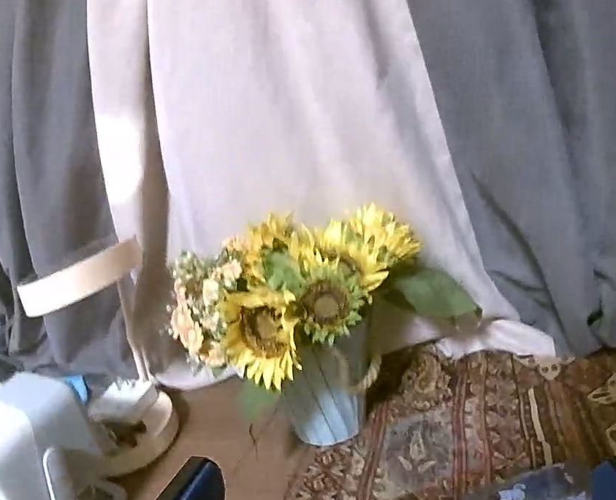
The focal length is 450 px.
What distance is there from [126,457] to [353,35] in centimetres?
59.3

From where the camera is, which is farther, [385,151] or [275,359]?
[385,151]

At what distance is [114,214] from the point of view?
0.674 meters

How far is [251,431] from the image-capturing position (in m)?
0.581

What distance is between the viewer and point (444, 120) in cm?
54.5

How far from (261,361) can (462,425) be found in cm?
27.1

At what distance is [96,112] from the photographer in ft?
2.022

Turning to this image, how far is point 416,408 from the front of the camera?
21.77 inches

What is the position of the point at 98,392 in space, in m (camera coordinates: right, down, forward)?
(-0.423, 0.251, 0.780)

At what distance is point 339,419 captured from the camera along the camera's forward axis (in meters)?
0.507

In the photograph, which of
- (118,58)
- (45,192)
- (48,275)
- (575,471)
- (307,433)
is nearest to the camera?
(575,471)

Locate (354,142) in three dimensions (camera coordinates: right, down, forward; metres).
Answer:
(0.051, -0.129, 0.526)

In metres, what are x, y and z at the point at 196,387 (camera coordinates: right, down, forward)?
(-0.198, 0.225, 0.725)

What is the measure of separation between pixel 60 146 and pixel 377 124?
536 mm

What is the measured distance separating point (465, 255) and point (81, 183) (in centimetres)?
63.2

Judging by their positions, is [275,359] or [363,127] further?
[363,127]

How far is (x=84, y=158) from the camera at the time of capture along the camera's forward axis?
27.49 inches

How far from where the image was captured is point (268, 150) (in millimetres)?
564

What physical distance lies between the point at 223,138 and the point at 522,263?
43.5 centimetres

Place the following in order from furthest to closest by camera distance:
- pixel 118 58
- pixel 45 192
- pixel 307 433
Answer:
1. pixel 45 192
2. pixel 118 58
3. pixel 307 433

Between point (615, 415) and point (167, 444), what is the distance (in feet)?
2.004

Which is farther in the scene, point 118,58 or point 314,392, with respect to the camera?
point 118,58

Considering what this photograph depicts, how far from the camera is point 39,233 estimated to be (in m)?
0.692
